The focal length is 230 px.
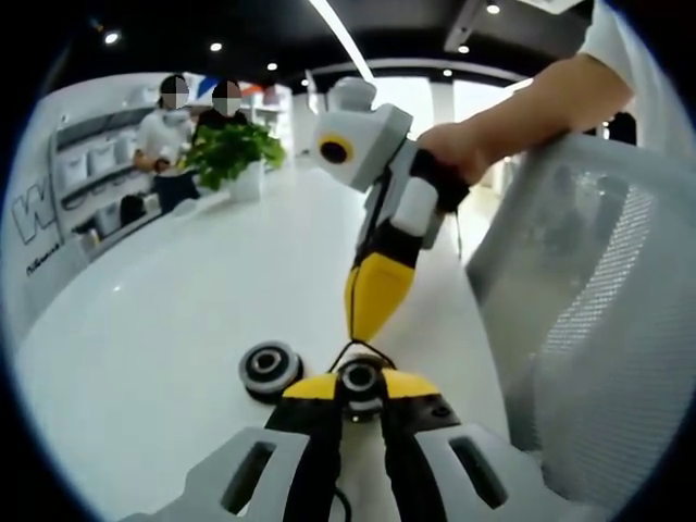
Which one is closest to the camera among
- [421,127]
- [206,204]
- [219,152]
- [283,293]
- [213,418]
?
[213,418]

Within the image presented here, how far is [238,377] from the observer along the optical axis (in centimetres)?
14.1

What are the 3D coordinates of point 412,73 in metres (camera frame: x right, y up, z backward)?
(1.208, 4.101, -3.502)

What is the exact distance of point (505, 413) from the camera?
100 mm

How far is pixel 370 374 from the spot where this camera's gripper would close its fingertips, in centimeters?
1.0

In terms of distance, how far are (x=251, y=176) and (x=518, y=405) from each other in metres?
0.84

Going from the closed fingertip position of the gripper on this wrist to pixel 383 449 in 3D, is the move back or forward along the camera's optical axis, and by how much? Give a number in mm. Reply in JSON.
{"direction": "back", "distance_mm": 19}

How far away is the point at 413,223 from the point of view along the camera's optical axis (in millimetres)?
133

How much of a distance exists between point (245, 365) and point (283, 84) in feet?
17.27

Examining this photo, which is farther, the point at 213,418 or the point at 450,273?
the point at 450,273

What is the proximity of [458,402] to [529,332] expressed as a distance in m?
0.09

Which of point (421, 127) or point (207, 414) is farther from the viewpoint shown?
point (421, 127)

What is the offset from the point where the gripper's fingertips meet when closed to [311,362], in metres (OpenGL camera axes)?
(-0.035, -0.010, -0.040)

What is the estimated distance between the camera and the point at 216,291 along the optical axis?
243 mm

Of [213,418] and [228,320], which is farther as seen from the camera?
[228,320]

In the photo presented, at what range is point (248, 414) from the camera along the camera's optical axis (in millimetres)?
115

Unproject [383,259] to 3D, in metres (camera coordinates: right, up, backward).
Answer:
(0.016, 0.005, -0.133)

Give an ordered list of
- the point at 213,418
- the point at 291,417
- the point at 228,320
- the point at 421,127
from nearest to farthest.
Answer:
the point at 291,417, the point at 213,418, the point at 228,320, the point at 421,127

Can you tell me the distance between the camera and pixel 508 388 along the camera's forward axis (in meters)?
0.13

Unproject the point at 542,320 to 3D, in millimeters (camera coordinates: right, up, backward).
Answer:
(153, -43, -141)

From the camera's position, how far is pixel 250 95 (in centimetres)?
244.0

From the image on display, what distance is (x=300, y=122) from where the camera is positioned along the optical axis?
4.28 metres

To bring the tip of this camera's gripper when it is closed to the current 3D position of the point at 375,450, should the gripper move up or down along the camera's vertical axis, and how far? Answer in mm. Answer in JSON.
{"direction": "down", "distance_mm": 41}

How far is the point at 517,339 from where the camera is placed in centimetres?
15.5

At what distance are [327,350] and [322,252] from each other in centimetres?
16.7

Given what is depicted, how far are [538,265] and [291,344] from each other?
228 millimetres

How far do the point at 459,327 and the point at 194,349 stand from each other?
0.763 ft
